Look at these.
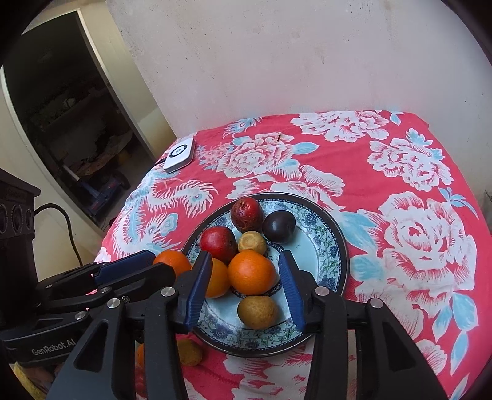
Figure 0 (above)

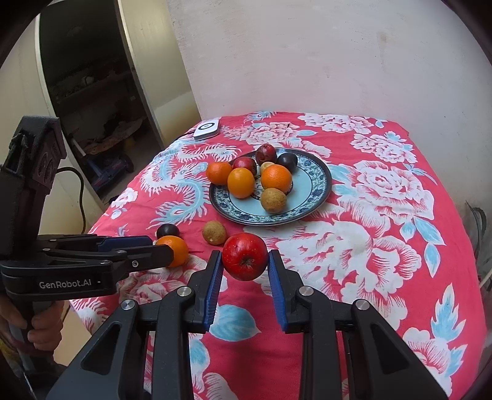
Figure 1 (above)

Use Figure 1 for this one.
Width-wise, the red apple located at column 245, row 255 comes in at 0.03 metres.
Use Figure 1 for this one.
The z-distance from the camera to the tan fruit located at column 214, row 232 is 0.17 metres.
